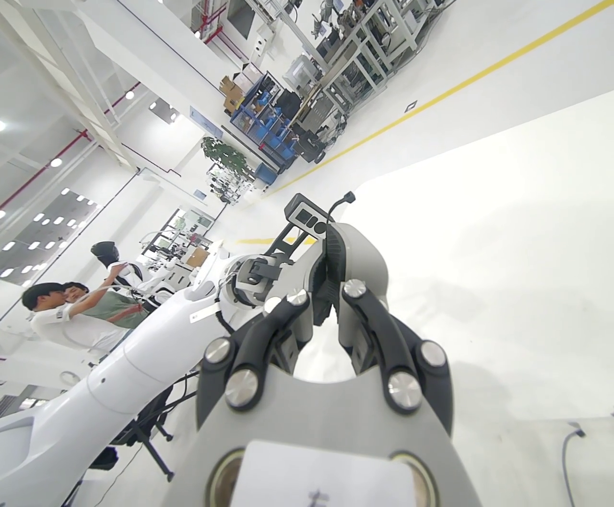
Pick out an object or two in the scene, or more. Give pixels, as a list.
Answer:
- strand (342,201)

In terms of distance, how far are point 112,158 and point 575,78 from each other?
27.882ft

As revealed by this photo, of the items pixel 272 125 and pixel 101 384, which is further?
pixel 272 125

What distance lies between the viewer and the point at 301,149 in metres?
3.829

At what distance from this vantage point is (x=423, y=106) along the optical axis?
2.082 metres

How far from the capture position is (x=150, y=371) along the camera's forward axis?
26.8 cm

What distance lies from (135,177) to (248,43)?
453.8 cm

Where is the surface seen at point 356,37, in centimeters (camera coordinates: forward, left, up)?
(320.7, -46.1, 299.9)

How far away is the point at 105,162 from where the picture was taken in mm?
5606

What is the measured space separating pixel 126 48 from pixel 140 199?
11.252 ft

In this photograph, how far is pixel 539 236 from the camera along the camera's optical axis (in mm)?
256

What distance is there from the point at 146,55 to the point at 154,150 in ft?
8.587

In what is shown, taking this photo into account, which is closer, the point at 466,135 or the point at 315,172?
the point at 466,135

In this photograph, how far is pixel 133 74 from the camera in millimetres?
4086

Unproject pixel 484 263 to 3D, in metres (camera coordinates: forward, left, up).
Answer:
(0.284, -0.211, -0.035)

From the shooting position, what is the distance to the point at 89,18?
3.358m

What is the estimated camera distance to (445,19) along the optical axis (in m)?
2.903
